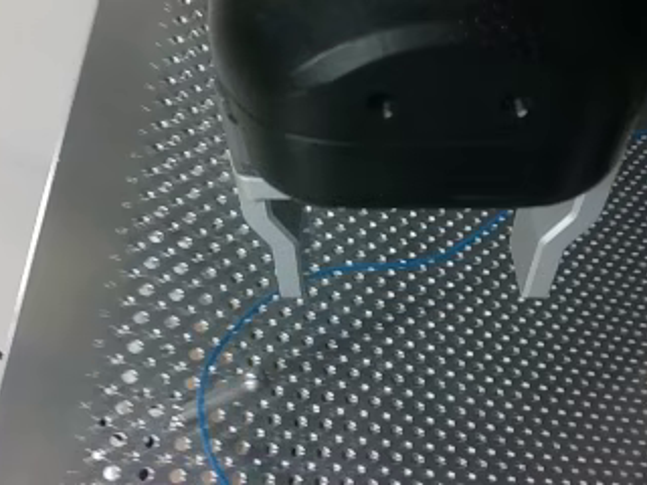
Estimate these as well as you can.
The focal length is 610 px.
What's the depth of pixel (128, 322) in this frame?
(A) 794 mm (B) 420 mm (C) 222 mm
B

Can you tell how far the post at (223, 395) is from the camera?
(A) 109 mm (B) 426 mm (C) 215 mm (D) 55 mm
B

Which is more close to camera, pixel (597, 231) or pixel (116, 320)?
(A) pixel (597, 231) (B) pixel (116, 320)
B

Checking: how far is pixel (425, 370) from my camera right now?
(A) 2212 mm (B) 4648 mm (C) 501 mm (D) 1052 mm
C

In this picture, how far from the camera is pixel (25, 166)?
(A) 833 mm (B) 435 mm
B

